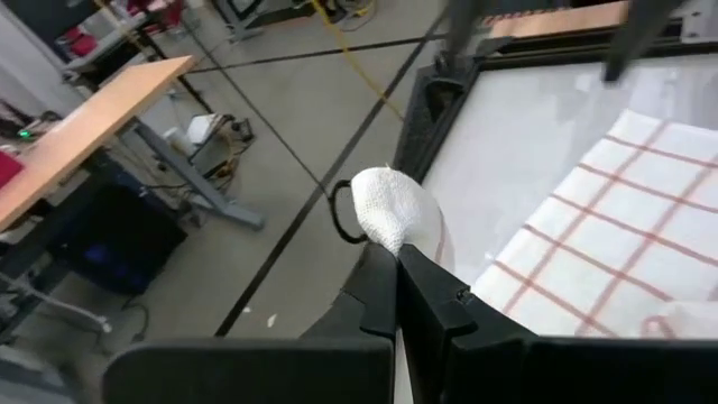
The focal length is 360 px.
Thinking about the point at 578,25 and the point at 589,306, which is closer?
the point at 589,306

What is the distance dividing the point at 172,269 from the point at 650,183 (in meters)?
2.612

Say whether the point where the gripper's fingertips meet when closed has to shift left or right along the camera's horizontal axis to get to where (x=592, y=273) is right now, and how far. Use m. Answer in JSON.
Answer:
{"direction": "right", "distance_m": 0.224}

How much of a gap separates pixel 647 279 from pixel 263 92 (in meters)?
3.646

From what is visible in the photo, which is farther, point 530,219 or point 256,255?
point 256,255

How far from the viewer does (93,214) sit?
7.181 ft

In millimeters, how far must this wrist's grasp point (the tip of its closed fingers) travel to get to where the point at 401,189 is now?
26

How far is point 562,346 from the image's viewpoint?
0.114ft

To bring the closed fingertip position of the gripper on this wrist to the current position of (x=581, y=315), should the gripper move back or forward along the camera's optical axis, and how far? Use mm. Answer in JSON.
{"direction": "forward", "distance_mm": 235}

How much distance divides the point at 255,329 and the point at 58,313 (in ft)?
5.943

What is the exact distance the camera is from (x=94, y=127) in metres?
1.606

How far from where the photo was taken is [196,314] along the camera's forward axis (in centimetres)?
205.0

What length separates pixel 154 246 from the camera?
2.447 metres

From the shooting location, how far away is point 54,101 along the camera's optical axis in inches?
112.36

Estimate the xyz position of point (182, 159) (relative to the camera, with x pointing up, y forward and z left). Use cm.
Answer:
(27.8, 219.0, 108.8)

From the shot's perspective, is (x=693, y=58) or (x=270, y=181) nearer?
(x=693, y=58)

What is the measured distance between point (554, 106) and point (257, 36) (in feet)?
16.413

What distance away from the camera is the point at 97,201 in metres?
2.187

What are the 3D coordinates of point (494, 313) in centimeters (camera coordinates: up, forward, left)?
(-2.0, 6.6, -2.4)

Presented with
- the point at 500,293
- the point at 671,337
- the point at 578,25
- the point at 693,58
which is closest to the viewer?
the point at 671,337

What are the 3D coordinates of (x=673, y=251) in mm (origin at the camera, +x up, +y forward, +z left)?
(-44, 347, -301)

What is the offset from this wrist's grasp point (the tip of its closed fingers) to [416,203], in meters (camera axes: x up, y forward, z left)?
(0.020, 0.009, -0.008)

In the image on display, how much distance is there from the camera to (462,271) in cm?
42.9

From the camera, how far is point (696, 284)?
0.322m

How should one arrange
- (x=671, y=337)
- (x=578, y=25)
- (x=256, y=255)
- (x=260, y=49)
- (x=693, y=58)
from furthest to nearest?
(x=260, y=49), (x=256, y=255), (x=578, y=25), (x=693, y=58), (x=671, y=337)

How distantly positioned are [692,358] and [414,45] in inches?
123.84

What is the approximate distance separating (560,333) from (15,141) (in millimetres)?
3017
